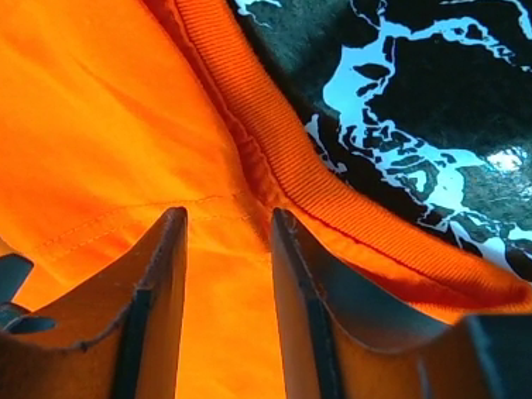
What's the lateral misalignment of the orange cloth @ x=23, y=72 relative to the jaws, in mm?
Left: 70 mm.
fingertips to the orange cloth @ x=23, y=72, forward component along the approach axis only, in mm?
60 mm.
